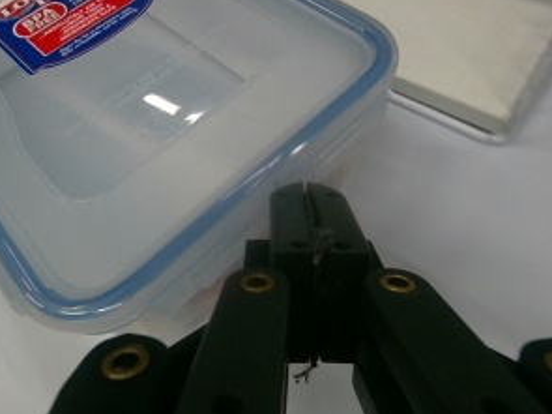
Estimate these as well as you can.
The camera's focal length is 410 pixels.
How far into the scene is pixel <40, 109>, counting from the camera in centimetres? Reply in plain English.
Answer:
About 16.7 centimeters.
How far back from the lens is pixel <509, 319> in centimetres? Reply in plain English.
Answer:
14.7 centimeters, roughly.
Estimate the distance between the camera and pixel <34, 381>. In centimetres, please. Reply in plain English.
Answer:
I'd say 14.6 centimeters.
How far into the scene is pixel <88, 235>, counting from the camera in centimetres? Reply in plain English.
Answer:
About 13.6 centimeters from the camera.
Report the depth value at pixel <197, 0>. In centimetres, please. Reply in plain English.
Answer:
That's 19.0 centimeters.
